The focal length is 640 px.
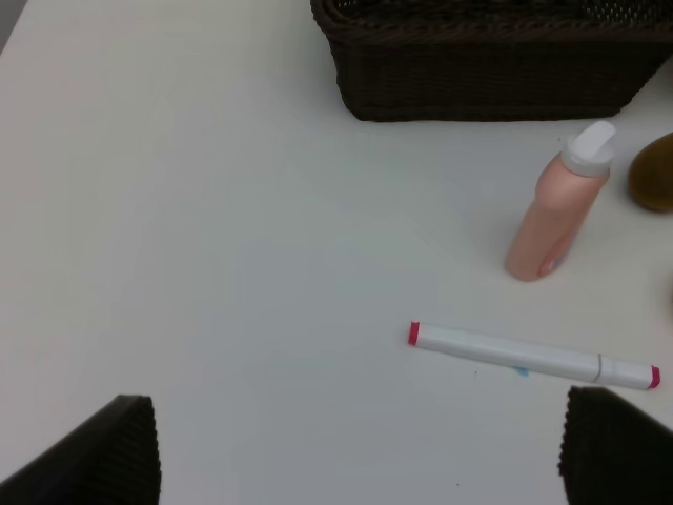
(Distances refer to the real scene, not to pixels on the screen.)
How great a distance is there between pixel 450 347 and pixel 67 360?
247 millimetres

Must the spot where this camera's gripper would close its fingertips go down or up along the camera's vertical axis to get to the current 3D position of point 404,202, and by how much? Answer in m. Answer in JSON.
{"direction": "up", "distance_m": 0.073}

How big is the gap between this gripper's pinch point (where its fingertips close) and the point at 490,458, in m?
0.285

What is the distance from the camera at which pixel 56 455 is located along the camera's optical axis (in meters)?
0.095

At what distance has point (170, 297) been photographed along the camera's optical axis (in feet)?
1.458

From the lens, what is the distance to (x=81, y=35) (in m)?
0.631

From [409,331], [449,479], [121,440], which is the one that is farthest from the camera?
[409,331]

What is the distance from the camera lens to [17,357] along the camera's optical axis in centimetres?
41.3

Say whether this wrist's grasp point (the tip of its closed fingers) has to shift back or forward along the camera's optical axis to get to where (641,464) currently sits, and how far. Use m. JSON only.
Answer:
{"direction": "back", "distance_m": 0.030}

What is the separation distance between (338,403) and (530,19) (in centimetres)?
41.8

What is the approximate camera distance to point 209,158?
1.746 feet

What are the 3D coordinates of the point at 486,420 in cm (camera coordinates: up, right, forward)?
(-10.1, 8.9, 39.6)

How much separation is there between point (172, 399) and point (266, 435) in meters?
0.064

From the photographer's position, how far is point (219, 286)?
0.451 metres

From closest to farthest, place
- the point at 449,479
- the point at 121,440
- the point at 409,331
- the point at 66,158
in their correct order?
the point at 121,440 → the point at 449,479 → the point at 409,331 → the point at 66,158

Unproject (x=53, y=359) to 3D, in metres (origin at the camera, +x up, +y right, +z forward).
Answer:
(-0.066, -0.185, 0.413)

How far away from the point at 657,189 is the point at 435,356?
0.217m

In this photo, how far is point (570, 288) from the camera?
460 millimetres

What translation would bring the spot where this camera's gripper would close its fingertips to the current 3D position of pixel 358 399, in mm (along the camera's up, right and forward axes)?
(-59, 6, 277)

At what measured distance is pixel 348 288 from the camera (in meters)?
0.453

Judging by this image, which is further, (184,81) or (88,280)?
(184,81)

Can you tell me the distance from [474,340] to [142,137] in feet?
1.071

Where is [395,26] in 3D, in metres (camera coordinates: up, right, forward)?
(0.167, 0.039, 0.467)

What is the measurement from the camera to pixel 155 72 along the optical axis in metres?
0.601

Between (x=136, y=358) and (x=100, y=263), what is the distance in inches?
3.43

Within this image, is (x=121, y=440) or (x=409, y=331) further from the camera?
(x=409, y=331)

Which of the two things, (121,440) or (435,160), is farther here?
(435,160)
